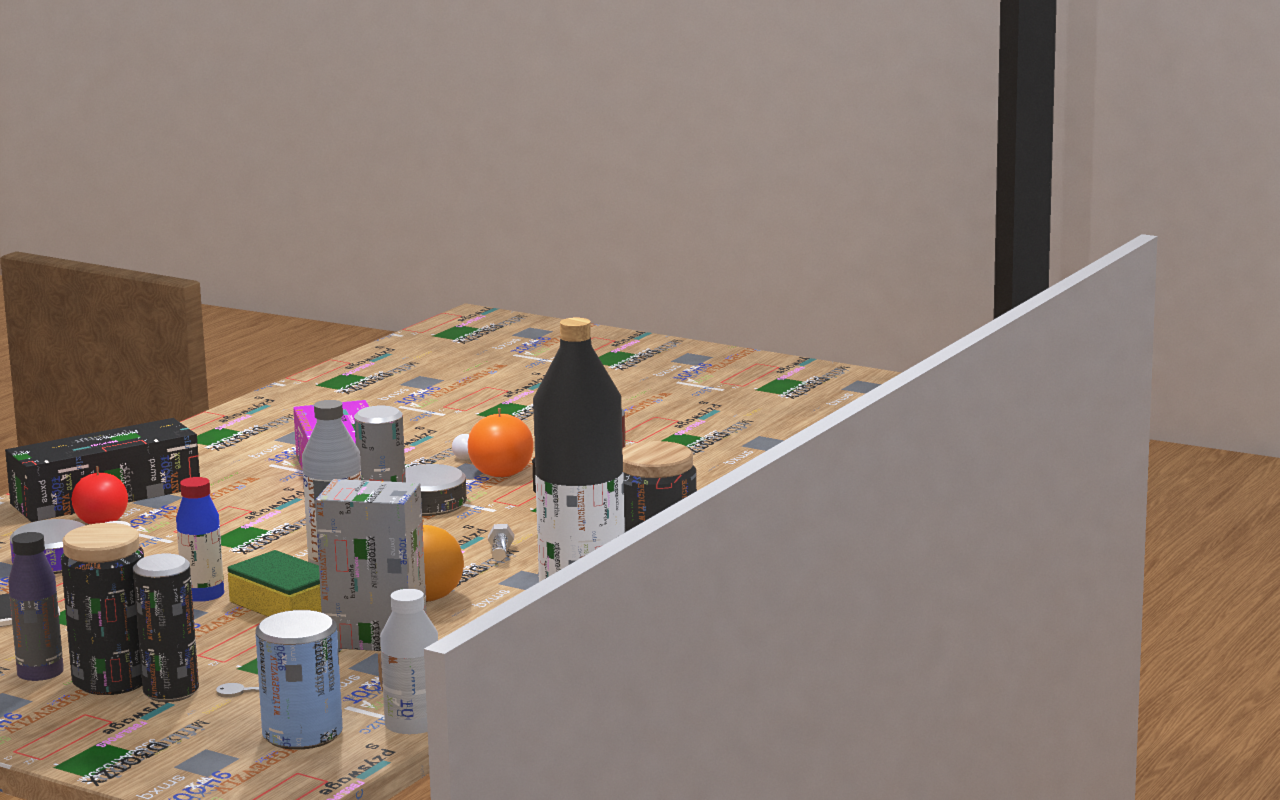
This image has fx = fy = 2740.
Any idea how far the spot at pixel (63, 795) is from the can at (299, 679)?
0.8 feet.
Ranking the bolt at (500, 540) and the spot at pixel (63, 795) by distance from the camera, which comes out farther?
The bolt at (500, 540).
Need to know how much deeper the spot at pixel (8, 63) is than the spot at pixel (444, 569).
13.6 feet.
